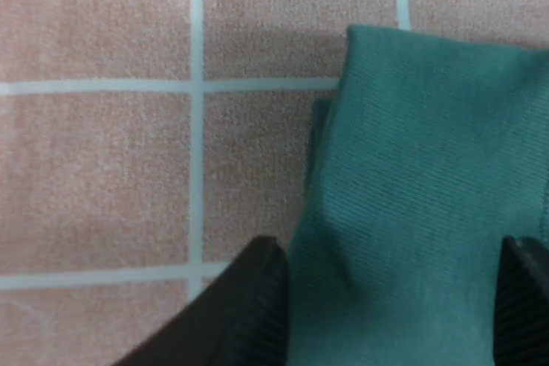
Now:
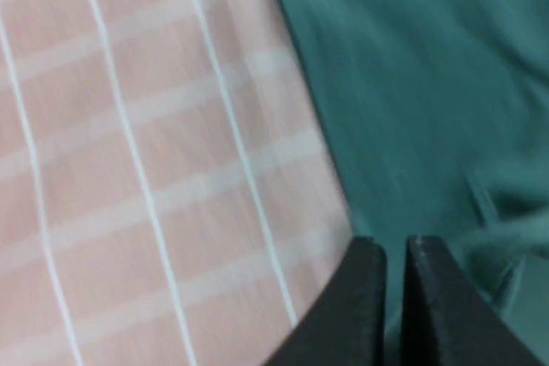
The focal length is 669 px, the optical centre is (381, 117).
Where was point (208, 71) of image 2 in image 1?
out of view
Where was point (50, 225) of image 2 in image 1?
out of view
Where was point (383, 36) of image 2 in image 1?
out of view
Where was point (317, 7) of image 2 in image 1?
out of view
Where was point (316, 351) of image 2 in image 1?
on the gripper
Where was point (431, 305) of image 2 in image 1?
on the gripper
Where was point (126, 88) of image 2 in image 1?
out of view
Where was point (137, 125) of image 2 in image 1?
out of view
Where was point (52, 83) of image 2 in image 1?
out of view
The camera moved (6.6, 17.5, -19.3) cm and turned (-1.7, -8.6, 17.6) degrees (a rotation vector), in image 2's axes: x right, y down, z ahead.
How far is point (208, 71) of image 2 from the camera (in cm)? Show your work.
Same point in image 1: out of view, so can't triangulate
Depth ≈ 31.2 cm
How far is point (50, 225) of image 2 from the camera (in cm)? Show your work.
Same point in image 1: out of view, so can't triangulate
Depth ≈ 30.4 cm
